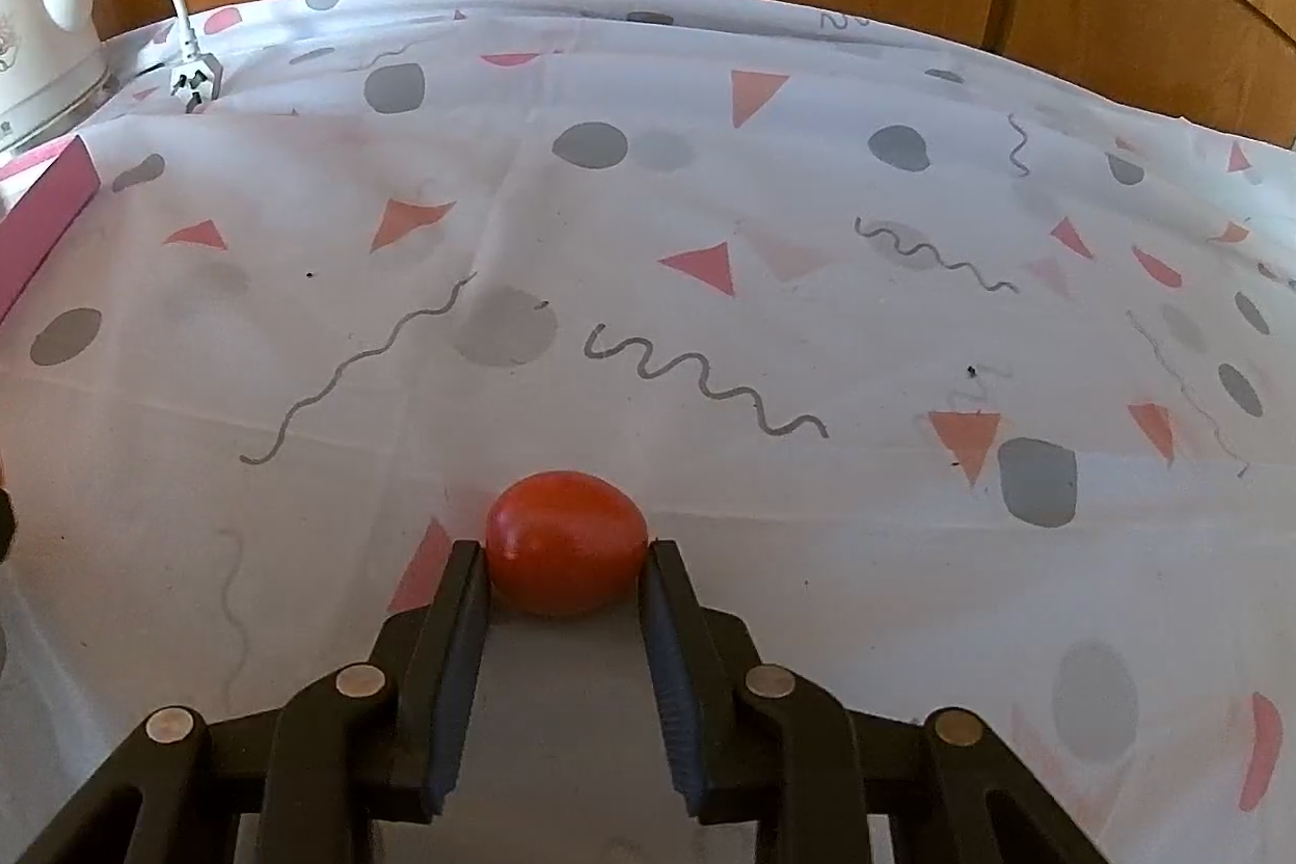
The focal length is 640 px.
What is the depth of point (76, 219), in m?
0.224
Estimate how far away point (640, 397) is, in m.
0.156
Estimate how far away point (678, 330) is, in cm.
17.2
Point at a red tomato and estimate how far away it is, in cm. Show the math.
Location: (562, 534)
Opposite edges: (485, 544), (646, 544)
Span in pixels = 646 - 485 = 161 px
Actual span ≈ 2.9 cm
Depth = focal length * actual span / span in pixels = 640 * 2.9 / 161 = 11.5 cm
